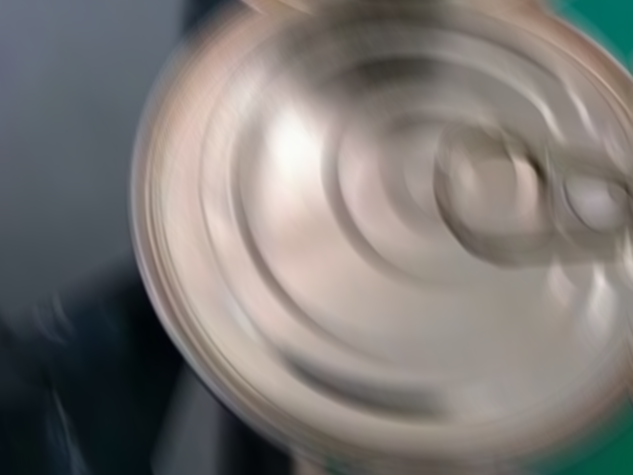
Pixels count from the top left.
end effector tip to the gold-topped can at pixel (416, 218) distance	30 mm
